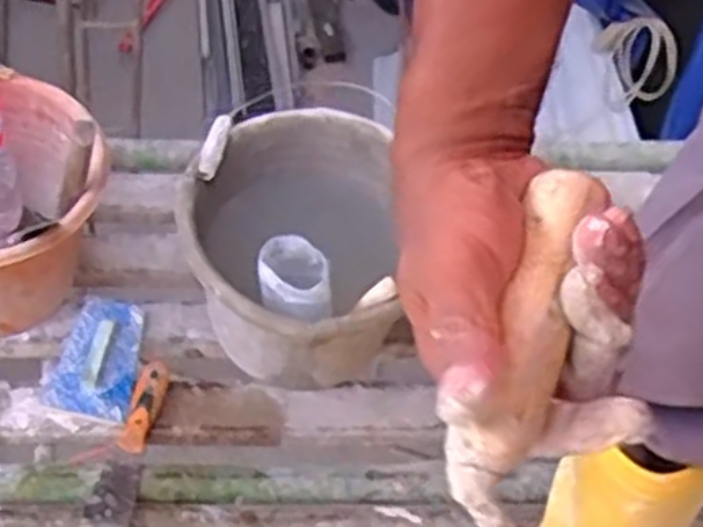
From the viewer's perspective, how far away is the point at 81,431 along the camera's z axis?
97.3 centimetres

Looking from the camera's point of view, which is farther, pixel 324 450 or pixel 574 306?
pixel 324 450

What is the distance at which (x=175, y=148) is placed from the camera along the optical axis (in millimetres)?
1247

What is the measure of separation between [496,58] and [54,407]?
2.331ft

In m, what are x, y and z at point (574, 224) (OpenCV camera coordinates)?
(0.085, -0.016, 0.396)

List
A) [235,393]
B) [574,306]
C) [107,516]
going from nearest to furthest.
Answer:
[574,306], [107,516], [235,393]

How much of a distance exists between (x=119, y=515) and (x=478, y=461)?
651mm

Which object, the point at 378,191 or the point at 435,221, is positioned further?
the point at 378,191

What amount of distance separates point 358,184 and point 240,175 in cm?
13.8

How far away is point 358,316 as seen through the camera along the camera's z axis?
88.8cm

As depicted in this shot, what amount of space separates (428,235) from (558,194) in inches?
2.24

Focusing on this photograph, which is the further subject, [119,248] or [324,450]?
[119,248]

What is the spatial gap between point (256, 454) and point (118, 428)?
0.15 meters

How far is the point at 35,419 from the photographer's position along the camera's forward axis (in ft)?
3.18

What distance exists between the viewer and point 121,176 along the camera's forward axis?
45.95 inches

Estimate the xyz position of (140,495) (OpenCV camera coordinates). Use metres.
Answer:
(-0.211, 0.234, 0.942)

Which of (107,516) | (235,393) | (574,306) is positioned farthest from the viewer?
(235,393)

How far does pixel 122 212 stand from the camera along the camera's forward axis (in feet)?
3.81

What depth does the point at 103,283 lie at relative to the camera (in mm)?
1106

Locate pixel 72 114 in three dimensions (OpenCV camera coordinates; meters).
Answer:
(-0.295, -0.159, 0.978)

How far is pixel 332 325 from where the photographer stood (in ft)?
2.90

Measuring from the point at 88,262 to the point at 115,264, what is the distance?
0.109 ft

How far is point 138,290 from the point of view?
3.630 feet
